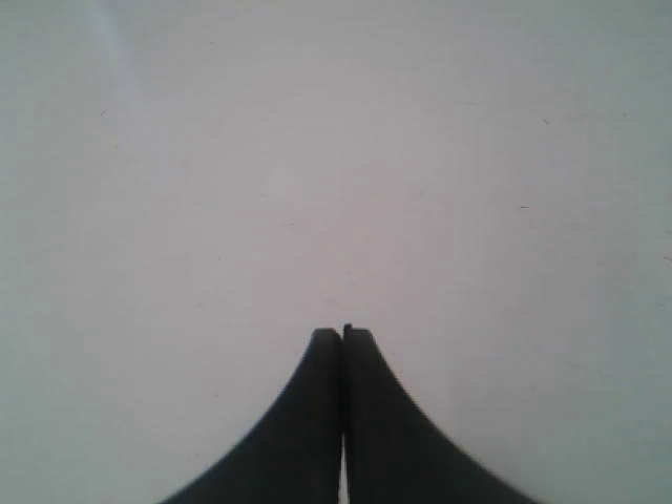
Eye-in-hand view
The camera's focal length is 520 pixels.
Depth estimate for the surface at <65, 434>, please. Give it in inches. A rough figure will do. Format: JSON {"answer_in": 9}
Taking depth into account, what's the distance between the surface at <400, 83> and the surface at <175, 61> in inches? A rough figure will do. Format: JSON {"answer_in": 9}
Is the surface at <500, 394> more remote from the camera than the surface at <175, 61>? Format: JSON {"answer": false}
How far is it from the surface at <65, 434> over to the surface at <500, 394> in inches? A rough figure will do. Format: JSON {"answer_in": 8}
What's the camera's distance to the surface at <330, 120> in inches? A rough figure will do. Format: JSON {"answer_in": 16}
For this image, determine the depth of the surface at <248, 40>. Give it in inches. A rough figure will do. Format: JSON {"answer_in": 21}
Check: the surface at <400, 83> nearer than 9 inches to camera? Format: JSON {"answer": false}
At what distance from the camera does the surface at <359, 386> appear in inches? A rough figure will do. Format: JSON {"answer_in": 4}
